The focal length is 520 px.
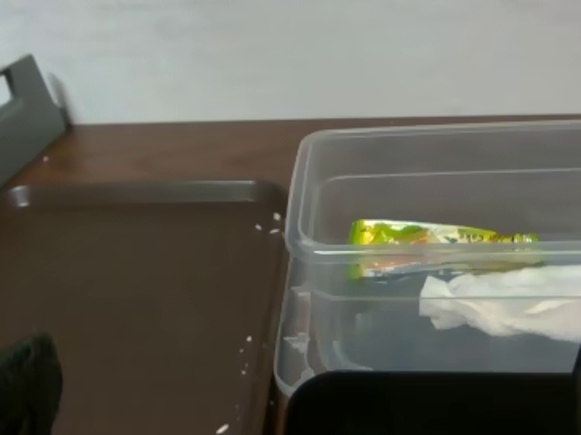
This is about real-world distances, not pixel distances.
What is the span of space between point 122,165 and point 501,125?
1.251 ft

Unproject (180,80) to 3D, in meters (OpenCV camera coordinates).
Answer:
(-0.129, -0.162, 0.610)

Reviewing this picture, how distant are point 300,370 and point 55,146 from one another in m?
0.445

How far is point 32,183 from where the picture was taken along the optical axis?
20.95 inches

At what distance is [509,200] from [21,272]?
365 mm

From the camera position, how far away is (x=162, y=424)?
0.922ft

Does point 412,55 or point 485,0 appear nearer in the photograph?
point 485,0

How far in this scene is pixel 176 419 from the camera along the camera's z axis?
28.3cm

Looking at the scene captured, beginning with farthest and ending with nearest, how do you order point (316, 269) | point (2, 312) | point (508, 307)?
point (2, 312) > point (508, 307) > point (316, 269)

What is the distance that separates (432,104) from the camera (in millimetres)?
593

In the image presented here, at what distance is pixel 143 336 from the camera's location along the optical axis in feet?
1.103

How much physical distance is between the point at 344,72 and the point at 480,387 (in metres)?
0.420

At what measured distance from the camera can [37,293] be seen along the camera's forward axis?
1.248 feet

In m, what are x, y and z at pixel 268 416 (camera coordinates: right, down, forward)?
(-0.011, 0.105, 0.281)

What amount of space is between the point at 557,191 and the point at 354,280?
0.629 ft

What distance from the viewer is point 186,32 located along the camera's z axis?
57.7 centimetres

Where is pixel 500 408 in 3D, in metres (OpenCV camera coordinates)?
(0.101, 0.091, 0.249)

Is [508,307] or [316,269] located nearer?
[316,269]

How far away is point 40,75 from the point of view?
593mm

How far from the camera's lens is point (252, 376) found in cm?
30.3

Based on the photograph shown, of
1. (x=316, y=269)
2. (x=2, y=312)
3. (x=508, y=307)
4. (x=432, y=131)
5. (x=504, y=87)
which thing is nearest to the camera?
(x=316, y=269)

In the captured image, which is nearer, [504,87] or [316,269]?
[316,269]

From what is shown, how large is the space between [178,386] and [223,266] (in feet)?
0.353
